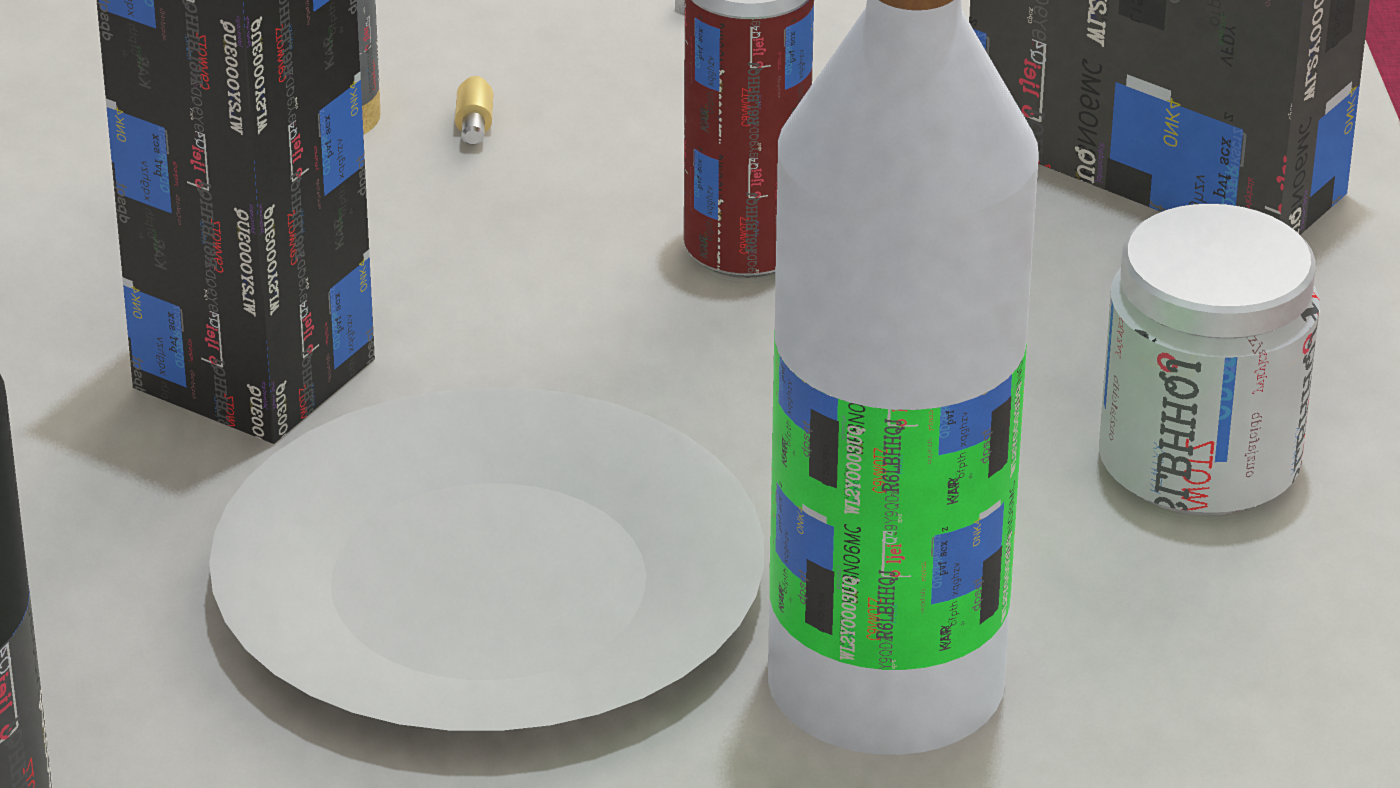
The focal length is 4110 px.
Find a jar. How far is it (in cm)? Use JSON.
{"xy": [1209, 359], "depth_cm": 155.5}
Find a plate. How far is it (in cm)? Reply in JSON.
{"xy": [487, 559], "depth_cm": 157.4}
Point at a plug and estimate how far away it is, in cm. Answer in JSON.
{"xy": [474, 109], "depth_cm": 181.7}
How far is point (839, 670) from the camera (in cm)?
147.2
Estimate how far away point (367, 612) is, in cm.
154.8
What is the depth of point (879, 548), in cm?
143.5
